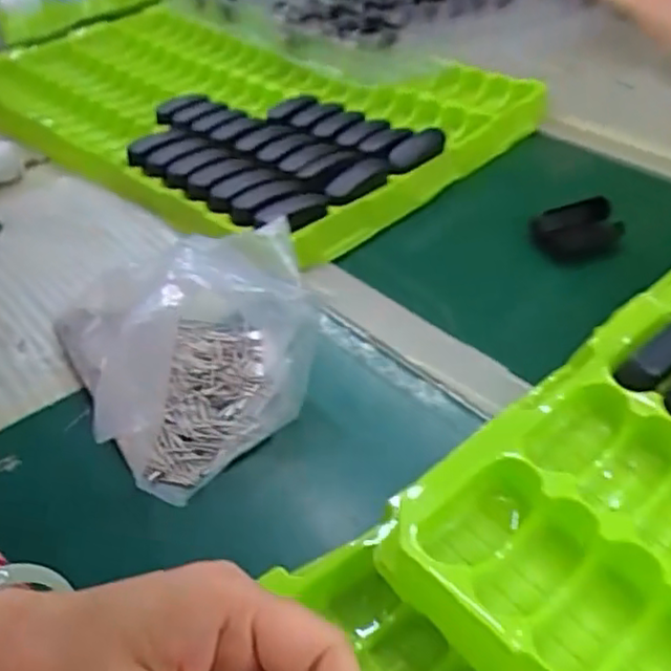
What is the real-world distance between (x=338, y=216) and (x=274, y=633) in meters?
0.419

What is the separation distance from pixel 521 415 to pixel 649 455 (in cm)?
6.8

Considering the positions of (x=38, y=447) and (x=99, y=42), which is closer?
(x=38, y=447)

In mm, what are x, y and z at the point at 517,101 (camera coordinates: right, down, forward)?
(184, -237, 734)

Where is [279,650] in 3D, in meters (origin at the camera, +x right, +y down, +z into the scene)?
(-0.016, 0.090, 0.203)

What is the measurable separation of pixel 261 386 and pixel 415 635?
0.623 feet

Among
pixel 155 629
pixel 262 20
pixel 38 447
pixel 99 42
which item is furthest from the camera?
pixel 99 42

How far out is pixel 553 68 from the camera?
0.821 meters

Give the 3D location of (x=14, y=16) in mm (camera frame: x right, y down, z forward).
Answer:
(-445, -441, 1003)

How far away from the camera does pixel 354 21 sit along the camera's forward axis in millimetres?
842

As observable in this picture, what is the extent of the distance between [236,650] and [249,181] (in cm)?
45.7

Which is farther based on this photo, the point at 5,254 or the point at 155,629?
the point at 5,254

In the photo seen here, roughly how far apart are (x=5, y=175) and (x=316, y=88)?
1.086 feet

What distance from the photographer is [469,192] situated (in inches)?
26.01

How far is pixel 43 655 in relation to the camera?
0.198 meters

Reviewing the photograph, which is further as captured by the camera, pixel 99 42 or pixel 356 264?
pixel 99 42

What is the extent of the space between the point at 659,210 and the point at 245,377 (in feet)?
1.470

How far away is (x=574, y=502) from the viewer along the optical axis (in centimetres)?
32.6

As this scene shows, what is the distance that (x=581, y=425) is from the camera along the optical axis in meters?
0.388

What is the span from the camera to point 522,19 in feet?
2.755

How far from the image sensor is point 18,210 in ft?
2.181

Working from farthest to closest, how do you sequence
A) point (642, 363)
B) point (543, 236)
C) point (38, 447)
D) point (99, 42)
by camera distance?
point (99, 42) > point (543, 236) > point (38, 447) > point (642, 363)

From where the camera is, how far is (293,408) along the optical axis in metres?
0.442
